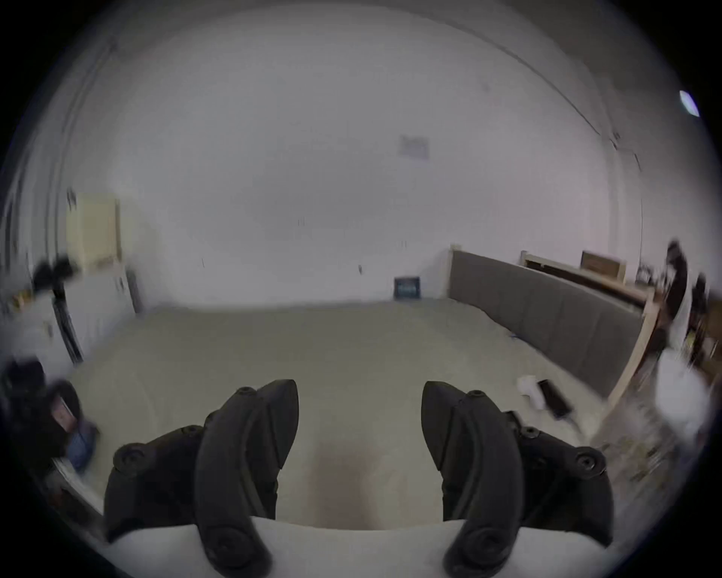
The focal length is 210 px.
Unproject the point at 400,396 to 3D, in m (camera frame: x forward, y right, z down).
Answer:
(0.522, 0.105, 0.287)

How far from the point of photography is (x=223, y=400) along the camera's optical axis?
0.442 meters

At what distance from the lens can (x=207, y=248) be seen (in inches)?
40.30

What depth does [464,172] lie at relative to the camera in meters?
1.241

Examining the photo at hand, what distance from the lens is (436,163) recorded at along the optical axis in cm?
118.7

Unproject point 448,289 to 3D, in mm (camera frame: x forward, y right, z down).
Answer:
(1305, 566, 4)

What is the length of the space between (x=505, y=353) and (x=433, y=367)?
0.973 feet

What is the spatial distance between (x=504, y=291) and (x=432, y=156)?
951mm

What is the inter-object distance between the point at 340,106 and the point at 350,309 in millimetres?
1209

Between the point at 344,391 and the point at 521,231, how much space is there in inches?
74.84

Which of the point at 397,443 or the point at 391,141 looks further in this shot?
the point at 391,141

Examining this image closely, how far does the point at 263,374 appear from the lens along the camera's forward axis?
576 mm

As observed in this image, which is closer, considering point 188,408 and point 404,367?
point 188,408

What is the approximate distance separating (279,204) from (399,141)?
820 mm

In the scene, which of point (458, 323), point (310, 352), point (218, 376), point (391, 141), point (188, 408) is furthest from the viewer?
point (391, 141)

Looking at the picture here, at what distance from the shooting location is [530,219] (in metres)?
1.485

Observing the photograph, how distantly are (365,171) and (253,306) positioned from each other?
40.23 inches

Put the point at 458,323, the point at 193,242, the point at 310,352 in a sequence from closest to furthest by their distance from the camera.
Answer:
the point at 310,352, the point at 458,323, the point at 193,242

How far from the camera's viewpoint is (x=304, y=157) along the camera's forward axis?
1.018 m

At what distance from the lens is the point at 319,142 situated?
1.011 metres

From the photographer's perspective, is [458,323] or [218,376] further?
[458,323]

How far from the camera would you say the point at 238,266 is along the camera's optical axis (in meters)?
1.097

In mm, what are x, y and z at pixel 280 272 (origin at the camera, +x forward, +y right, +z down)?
(1164, -461, -96)
